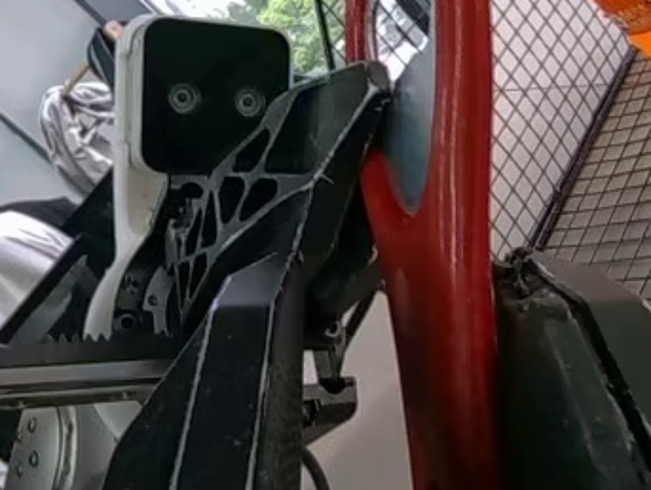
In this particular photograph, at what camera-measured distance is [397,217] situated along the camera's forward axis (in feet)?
0.296

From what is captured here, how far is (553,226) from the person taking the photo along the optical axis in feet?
1.263

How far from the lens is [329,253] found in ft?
0.340

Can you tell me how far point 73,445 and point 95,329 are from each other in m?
0.079

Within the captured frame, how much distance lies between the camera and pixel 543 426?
2.66 inches

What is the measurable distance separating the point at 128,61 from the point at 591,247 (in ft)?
0.789

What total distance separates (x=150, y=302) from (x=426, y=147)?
114 millimetres

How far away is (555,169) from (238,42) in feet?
0.863

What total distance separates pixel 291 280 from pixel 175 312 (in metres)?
0.090

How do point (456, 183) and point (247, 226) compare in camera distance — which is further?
point (247, 226)

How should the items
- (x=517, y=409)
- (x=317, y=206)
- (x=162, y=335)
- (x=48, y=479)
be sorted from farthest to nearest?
(x=48, y=479)
(x=162, y=335)
(x=317, y=206)
(x=517, y=409)

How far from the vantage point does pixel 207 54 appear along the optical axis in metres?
0.202

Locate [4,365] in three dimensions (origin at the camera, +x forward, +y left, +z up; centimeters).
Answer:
(14.1, 6.0, -2.3)

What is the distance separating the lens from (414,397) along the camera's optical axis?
8.7 centimetres

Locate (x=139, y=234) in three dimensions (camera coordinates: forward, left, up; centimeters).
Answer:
(19.1, 4.7, 0.3)

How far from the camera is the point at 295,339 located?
0.269 feet

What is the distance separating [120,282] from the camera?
7.25 inches

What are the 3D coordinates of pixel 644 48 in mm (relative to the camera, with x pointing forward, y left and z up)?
(411, -178, 110)

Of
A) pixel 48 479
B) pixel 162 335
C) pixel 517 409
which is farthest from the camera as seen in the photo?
pixel 48 479

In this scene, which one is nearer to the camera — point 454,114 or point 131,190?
point 454,114

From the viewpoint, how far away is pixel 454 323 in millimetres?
76
